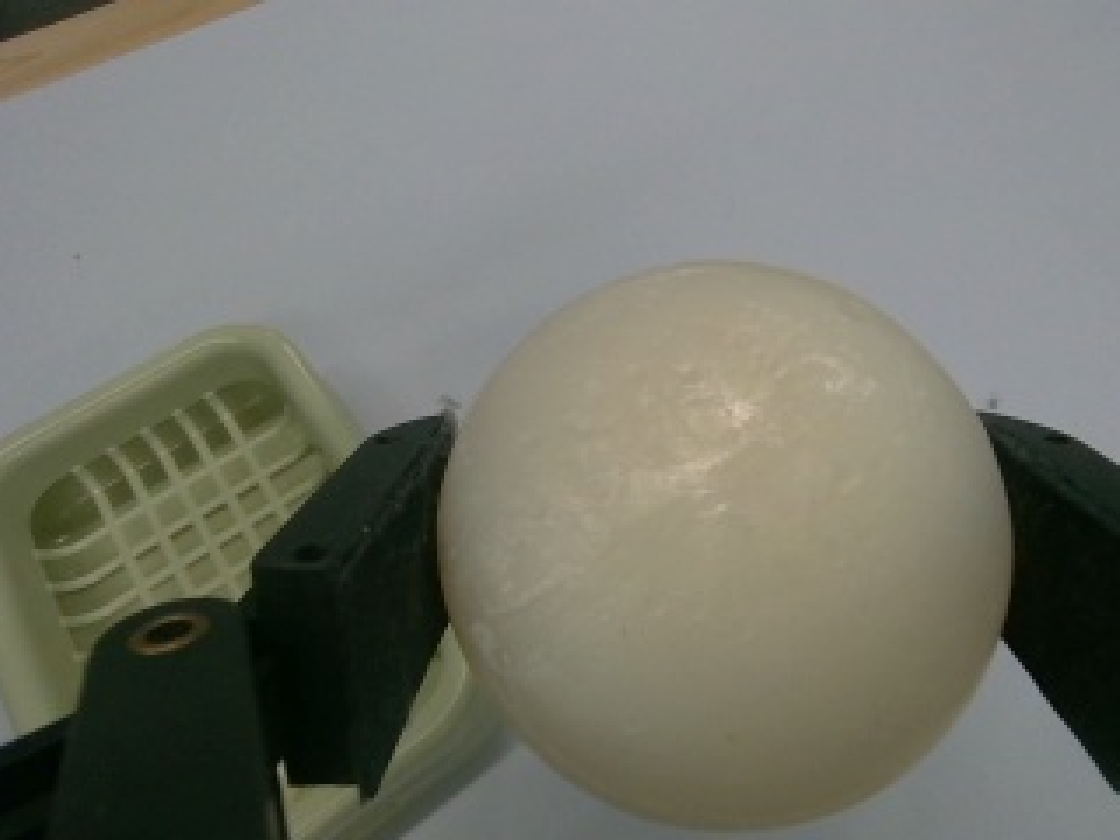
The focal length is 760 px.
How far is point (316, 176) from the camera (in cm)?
26.1
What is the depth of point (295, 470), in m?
0.19
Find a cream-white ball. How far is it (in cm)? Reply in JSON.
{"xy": [722, 519], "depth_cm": 7.2}
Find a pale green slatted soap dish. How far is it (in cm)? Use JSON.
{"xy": [117, 516], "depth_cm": 18.6}
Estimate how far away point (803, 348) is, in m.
0.08
